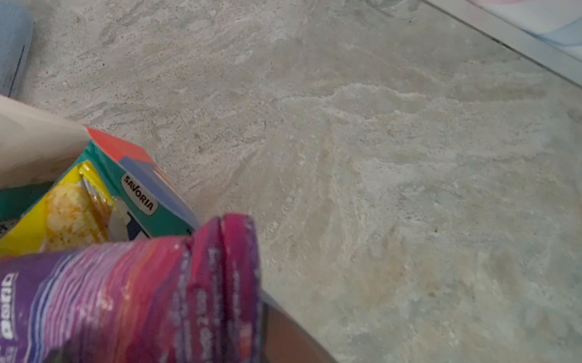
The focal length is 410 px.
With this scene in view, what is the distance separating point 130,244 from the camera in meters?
0.092

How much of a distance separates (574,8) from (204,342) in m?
0.493

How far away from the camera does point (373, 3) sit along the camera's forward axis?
44.6cm

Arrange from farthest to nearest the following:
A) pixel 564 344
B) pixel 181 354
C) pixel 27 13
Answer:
pixel 564 344 → pixel 27 13 → pixel 181 354

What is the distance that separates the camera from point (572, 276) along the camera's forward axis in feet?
1.431

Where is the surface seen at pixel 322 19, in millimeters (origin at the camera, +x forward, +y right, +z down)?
(430, 28, -154)

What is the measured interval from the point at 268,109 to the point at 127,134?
0.137m

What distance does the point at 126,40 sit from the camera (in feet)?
1.247

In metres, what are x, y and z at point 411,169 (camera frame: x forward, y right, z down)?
(0.422, 0.099, -0.013)

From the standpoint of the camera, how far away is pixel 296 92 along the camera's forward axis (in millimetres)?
411

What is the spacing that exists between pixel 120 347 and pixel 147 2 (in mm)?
391

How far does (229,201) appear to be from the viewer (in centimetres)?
37.8

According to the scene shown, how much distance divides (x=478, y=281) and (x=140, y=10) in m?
0.383

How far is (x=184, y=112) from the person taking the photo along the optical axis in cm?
38.2

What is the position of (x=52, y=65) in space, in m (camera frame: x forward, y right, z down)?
(0.357, -0.236, -0.109)

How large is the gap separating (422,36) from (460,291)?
22.1 centimetres

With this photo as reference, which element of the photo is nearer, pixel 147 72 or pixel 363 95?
pixel 147 72

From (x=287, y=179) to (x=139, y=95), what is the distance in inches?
6.28

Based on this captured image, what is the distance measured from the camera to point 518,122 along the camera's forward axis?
1.489 feet

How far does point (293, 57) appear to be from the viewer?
41.7 centimetres

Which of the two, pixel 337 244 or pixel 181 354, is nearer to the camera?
pixel 181 354

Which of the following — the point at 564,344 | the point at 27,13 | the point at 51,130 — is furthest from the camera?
the point at 564,344

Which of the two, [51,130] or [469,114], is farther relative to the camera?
[469,114]
